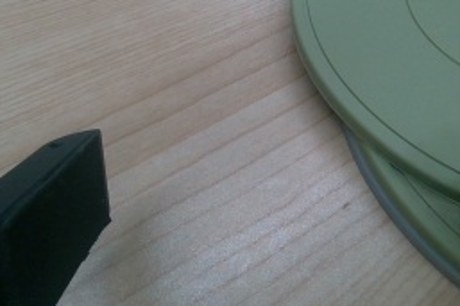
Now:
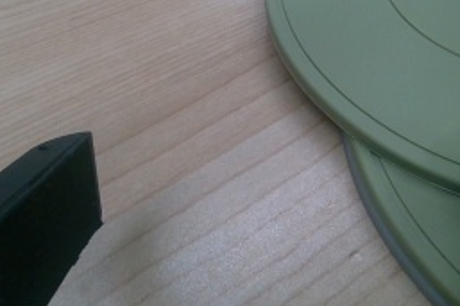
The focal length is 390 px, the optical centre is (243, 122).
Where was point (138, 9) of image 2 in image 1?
out of view
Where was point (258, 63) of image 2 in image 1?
[261, 38]
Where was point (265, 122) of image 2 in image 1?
[267, 91]
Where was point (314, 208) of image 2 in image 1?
[311, 166]
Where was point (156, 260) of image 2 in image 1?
[164, 209]
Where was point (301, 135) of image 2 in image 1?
[300, 102]
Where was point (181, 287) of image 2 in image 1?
[187, 232]
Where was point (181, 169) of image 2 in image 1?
[188, 129]
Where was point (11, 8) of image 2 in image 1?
out of view
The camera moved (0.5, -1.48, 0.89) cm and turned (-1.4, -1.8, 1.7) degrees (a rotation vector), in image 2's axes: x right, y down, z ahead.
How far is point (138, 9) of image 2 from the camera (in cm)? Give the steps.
Match in image 1: out of view, so can't triangulate
Depth by eye ≈ 15.4 cm
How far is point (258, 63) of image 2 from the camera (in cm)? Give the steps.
Match in image 1: (261, 38)
Lens distortion: small
With the camera's turn undone = (261, 38) rotated by (1.4, 1.8, -1.7) degrees = (271, 27)
Shift in y = 27 - 63 = -36 px
Pixels from centre = 27 - 122 = -95 px
Depth = (focal length × move down - pixels from centre × move ahead) / shift = (390 × (-1.48) - (-95) × 0.89) / (-36) = (-577.2 - (-84.55)) / (-36) = -492.65 / (-36) = 13.7 cm
